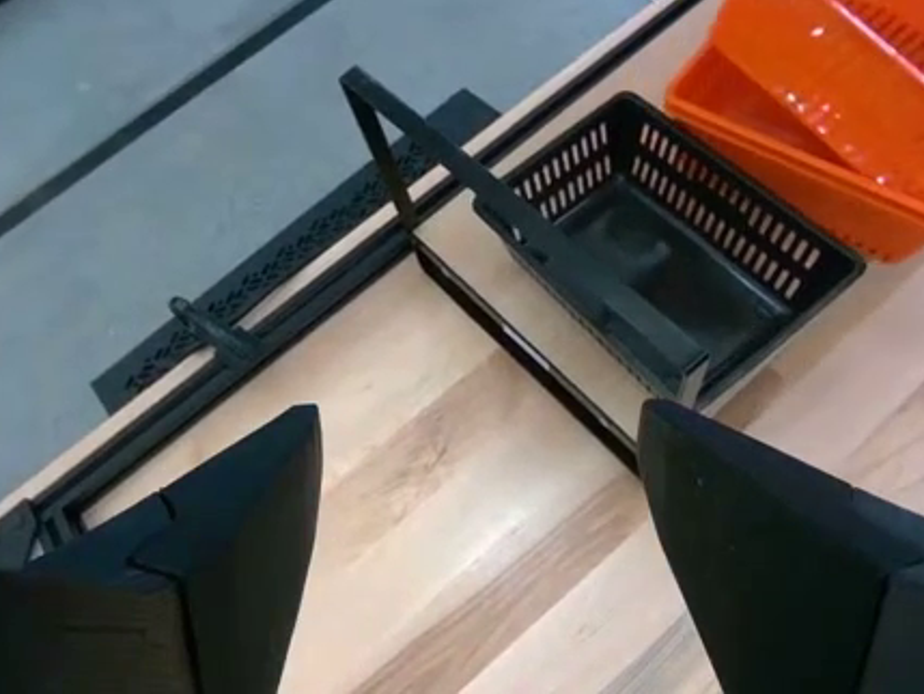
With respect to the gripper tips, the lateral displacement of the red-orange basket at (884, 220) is 0.204m right.
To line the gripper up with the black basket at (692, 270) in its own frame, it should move 0.148m right and 0.057m down.
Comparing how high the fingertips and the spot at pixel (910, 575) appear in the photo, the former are higher.
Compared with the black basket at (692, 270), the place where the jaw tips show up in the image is lower.
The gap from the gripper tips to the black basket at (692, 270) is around 0.327m.
